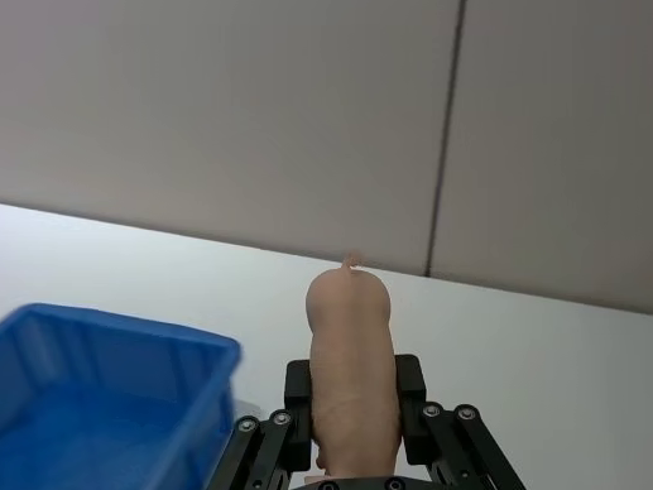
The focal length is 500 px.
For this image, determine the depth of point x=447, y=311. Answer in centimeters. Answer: about 49.0 cm
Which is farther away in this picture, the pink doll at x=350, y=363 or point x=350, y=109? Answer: point x=350, y=109
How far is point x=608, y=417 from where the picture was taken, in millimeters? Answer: about 378 mm
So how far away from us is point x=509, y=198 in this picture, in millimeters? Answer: about 483 mm
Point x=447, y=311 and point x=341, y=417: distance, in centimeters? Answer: about 36.0 cm
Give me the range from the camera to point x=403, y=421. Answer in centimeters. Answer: about 15.0 cm
